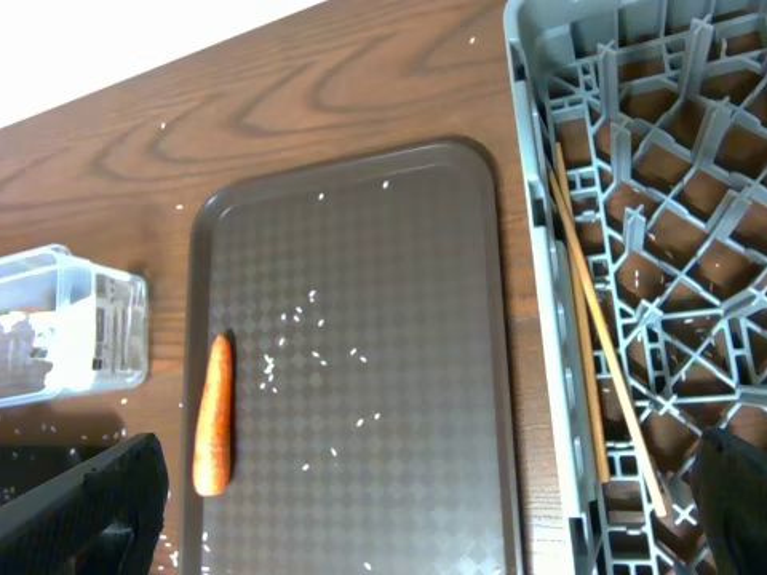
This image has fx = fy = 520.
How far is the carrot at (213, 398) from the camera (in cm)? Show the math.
True size ≈ 13.2 cm
Endpoints: (211, 496), (215, 341)
Apparent size = √((215 - 211)² + (496 - 341)²) = 155 px
Depth = focal length × true size / apparent size = 520 × 13.2 / 155 = 44.3 cm
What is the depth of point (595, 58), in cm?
39.0
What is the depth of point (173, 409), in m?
0.494
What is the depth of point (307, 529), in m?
0.423
